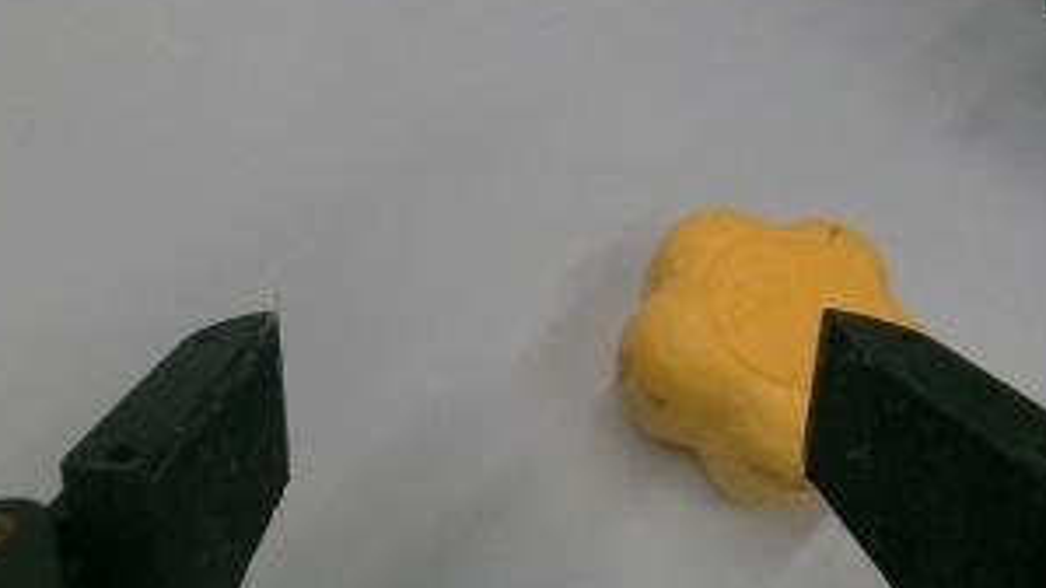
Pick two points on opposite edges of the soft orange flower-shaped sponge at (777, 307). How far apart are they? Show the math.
Real size ≈ 5.9 cm
Edges: (686, 450), (832, 223)
Apparent size = sqrt((832 - 686)^2 + (450 - 223)^2) = 270 px
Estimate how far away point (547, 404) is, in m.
0.177
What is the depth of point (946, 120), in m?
0.235
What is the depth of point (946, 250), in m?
0.207
